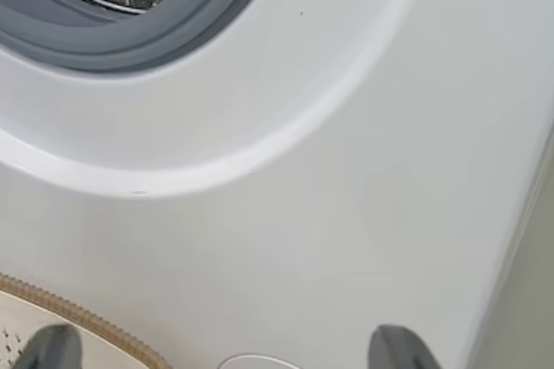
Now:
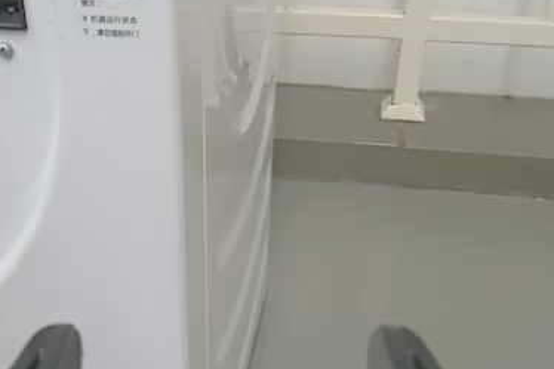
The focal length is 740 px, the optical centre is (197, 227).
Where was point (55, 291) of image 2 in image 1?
[352, 162]
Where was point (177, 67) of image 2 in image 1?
out of view
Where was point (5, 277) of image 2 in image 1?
[304, 136]
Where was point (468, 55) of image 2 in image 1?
out of view
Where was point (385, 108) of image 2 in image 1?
out of view
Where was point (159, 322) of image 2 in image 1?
[483, 224]
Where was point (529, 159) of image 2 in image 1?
out of view
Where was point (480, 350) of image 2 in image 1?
out of view
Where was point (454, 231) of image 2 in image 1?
out of view
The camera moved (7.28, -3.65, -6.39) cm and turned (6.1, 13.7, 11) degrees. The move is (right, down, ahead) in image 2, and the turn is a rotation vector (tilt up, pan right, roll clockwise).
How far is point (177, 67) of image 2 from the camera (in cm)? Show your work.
In image 1: out of view, so can't triangulate
Depth ≈ 35.0 cm
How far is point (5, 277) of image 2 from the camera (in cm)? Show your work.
In image 1: (304, 136)
Lens distortion: small
With the camera's turn undone = (304, 136) rotated by (-6.1, -13.7, -11) degrees = (115, 214)
Shift in x = 115 - 5 = 110 px
Pixels from centre = 115 - 197 = -82 px
Depth = (focal length * move right - pixels from centre * move ahead) / shift = (740 * 7.28 - (-82) * (-6.39)) / 110 = (5387.2 - 523.98) / 110 = 4863.22 / 110 = 44.2 cm
